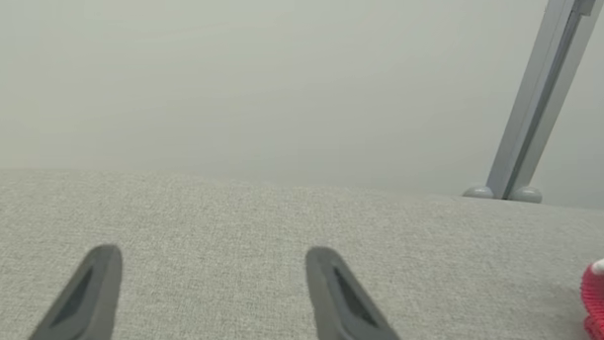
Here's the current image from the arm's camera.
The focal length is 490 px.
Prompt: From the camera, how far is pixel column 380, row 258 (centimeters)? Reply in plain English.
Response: The depth of pixel column 380, row 258 is 30.6 cm.

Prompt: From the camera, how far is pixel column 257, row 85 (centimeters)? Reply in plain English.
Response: The depth of pixel column 257, row 85 is 66.9 cm.

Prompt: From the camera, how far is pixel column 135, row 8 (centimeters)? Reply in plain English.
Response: The depth of pixel column 135, row 8 is 62.9 cm.

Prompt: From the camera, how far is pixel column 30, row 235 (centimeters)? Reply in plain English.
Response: The depth of pixel column 30, row 235 is 29.6 cm.

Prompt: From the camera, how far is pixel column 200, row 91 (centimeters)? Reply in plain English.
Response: The depth of pixel column 200, row 91 is 67.4 cm.

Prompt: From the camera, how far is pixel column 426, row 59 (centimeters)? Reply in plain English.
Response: The depth of pixel column 426, row 59 is 65.1 cm.

